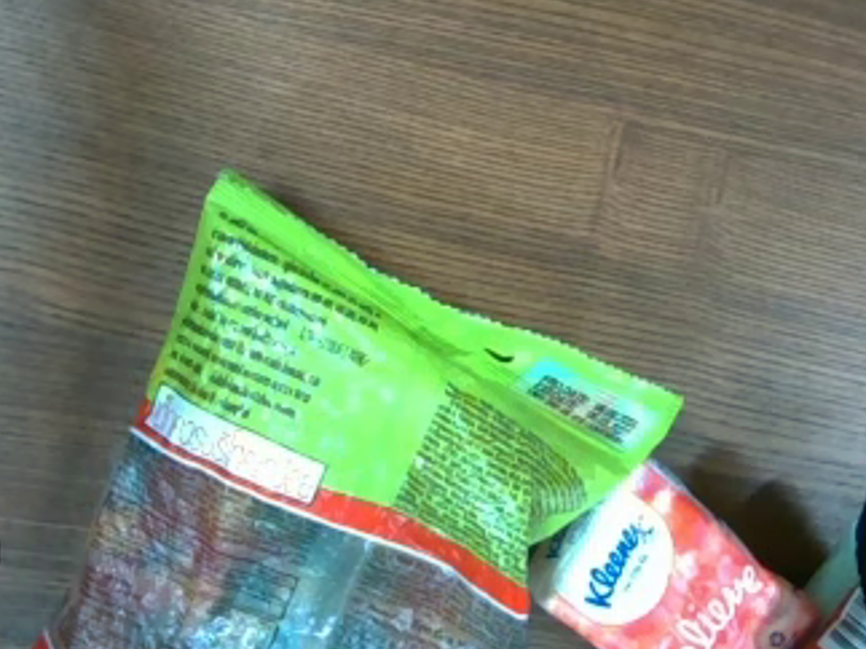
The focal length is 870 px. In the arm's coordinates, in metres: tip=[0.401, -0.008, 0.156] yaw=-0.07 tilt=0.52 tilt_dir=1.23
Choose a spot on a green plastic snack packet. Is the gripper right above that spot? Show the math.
Green plastic snack packet: at (379, 435)
Where the gripper would land: (351, 365)
Offset right in the picture ≈ 0.007 m
Offset up in the picture ≈ -0.019 m
Picture right, in the arm's axes = (cos(yaw), sin(yaw)) = (cos(-0.07), sin(-0.07)) = (0.998, -0.070)
Picture up, in the arm's axes = (-sin(yaw), cos(yaw)) = (0.070, 0.998)
Move = offset right × picture right + offset up × picture up = 0.007 × (0.998, -0.070) + (-0.019) × (0.070, 0.998) = (0.006, -0.019) m
Goal = tip + move = (0.401, -0.008) + (0.006, -0.019) = (0.407, -0.027) m
Length of the move = √(0.006² + (-0.019)²) = 0.01992 m
Lined up (within 0.02 m)? 0.01992 < 0.02, so yes
